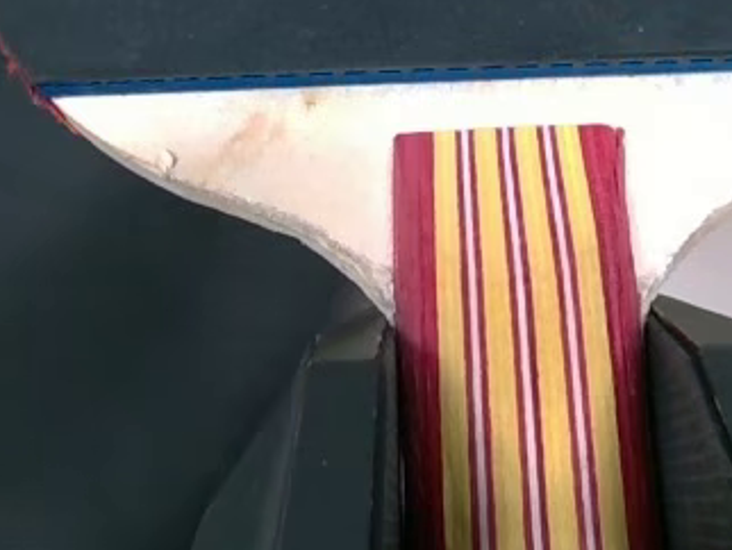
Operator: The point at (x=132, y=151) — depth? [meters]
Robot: 0.109 m
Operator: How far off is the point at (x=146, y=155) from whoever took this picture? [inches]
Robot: 4.3 in
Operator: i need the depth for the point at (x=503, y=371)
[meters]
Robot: 0.084 m
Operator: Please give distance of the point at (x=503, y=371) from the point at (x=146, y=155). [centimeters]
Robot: 5.2 cm
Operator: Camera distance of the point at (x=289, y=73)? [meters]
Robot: 0.110 m
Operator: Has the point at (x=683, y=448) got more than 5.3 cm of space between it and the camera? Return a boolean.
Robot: true
